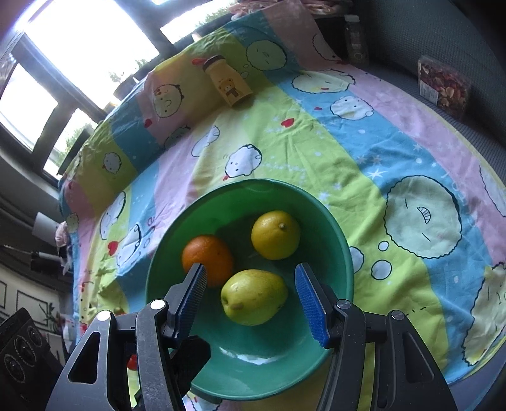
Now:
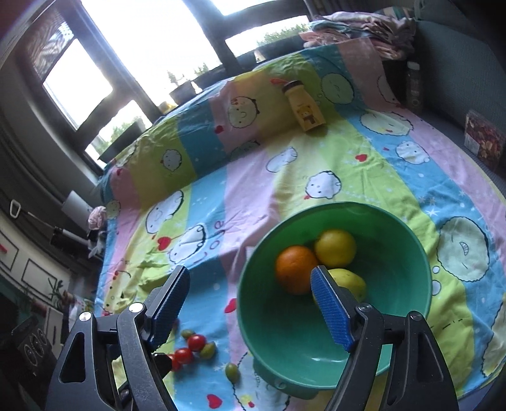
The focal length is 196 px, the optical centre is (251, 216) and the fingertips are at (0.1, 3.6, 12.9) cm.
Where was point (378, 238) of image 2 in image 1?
[296, 216]
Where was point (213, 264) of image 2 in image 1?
[145, 263]
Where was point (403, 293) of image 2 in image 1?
[332, 282]
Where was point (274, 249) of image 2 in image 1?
[179, 242]
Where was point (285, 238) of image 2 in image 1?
[190, 228]
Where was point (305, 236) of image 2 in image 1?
[213, 223]
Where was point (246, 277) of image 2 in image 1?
[153, 275]
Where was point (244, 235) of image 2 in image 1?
[165, 229]
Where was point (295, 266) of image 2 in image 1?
[197, 260]
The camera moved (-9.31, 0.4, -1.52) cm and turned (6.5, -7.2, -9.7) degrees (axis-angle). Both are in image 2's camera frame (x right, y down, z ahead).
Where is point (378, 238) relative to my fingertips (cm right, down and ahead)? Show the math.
In image 1: (296, 216)
Lens distortion: too large to triangulate
Estimated depth ≈ 21.1 cm
Right of the camera ≈ 16.2 cm
Down from the camera ≈ 2.9 cm
From the fingertips = (right, down, depth) − fingertips = (16.2, 2.9, 21.1) − (0.1, 3.6, 12.9) = (16.1, -0.7, 8.2) cm
Is that point where the fingertips would close? no
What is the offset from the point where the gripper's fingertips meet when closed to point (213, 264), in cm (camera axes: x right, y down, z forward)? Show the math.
In image 1: (145, 263)
Lens distortion: too large to triangulate
Estimated depth ≈ 32.1 cm
Right of the camera ≈ -6.3 cm
Down from the camera ≈ 8.1 cm
From the fingertips = (right, down, depth) − fingertips = (-6.3, 8.1, 32.1) − (0.1, 3.6, 12.9) = (-6.4, 4.5, 19.2) cm
Is that point where the fingertips would close? no
